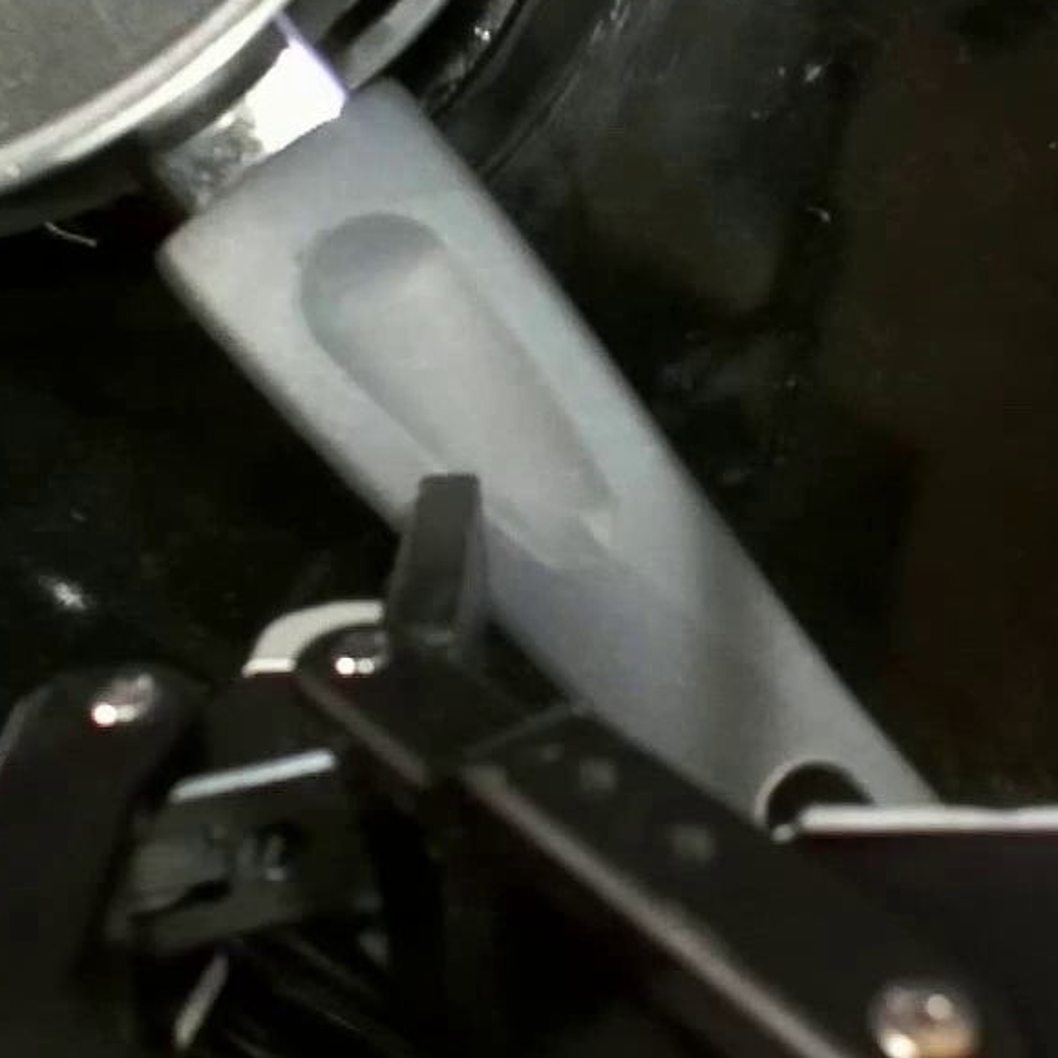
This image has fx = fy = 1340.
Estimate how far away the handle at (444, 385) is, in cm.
17.6
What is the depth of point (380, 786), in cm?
10.3
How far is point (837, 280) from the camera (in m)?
0.277
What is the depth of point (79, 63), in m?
0.234
